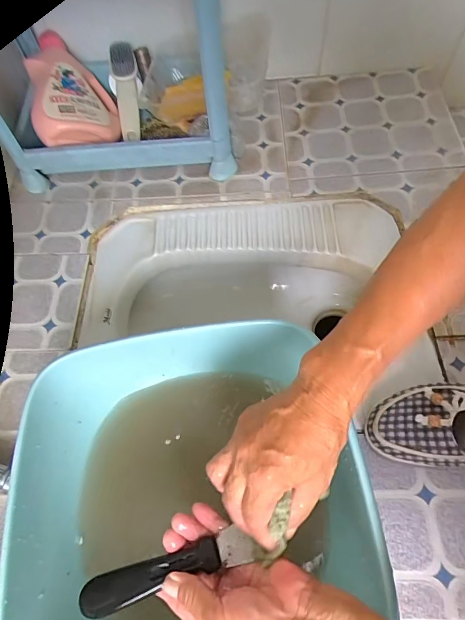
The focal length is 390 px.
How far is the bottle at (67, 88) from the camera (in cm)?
69.2
